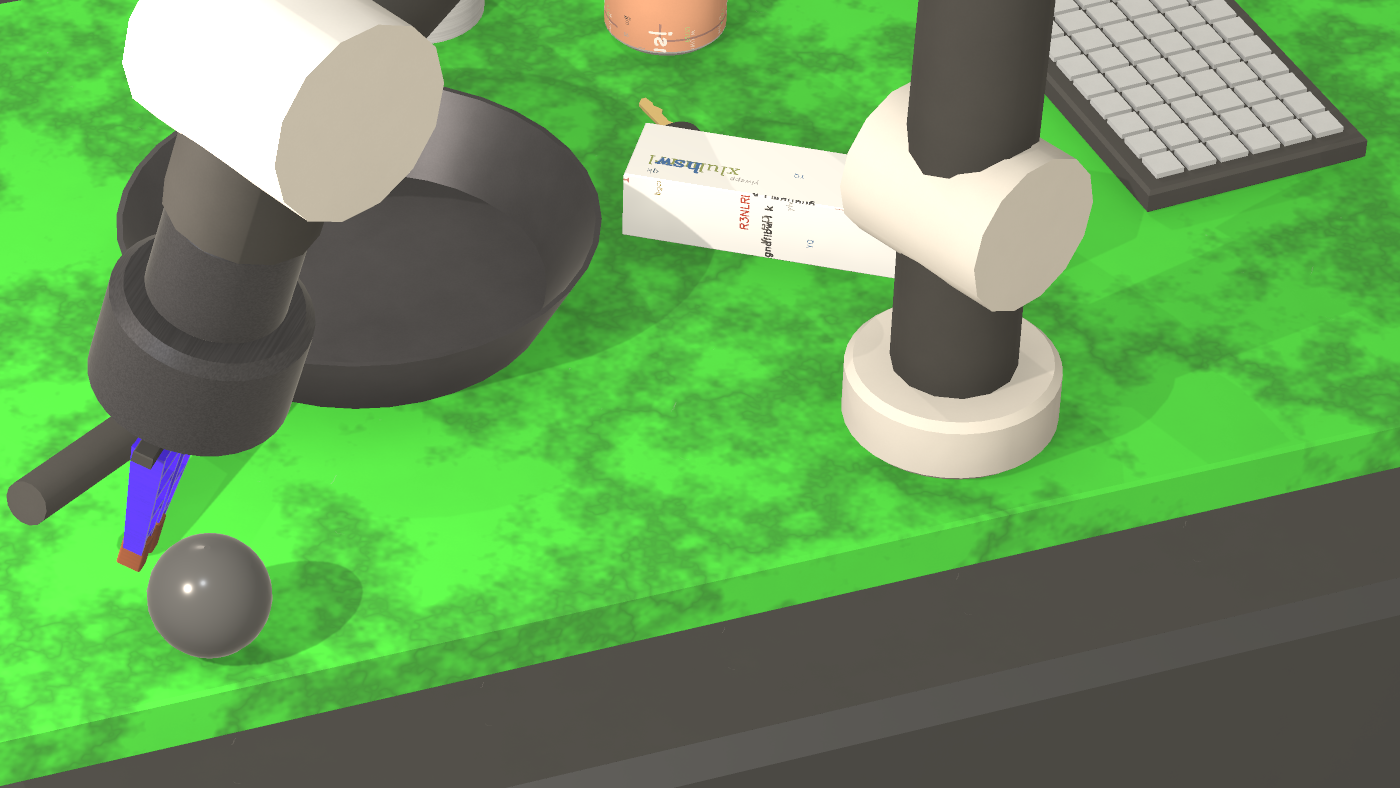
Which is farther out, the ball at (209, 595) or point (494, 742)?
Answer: point (494, 742)
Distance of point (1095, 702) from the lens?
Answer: about 183 cm
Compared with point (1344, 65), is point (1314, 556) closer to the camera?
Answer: no
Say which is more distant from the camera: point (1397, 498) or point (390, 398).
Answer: point (1397, 498)
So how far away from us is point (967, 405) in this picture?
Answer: about 231 cm
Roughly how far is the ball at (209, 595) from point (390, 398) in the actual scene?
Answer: about 21 cm
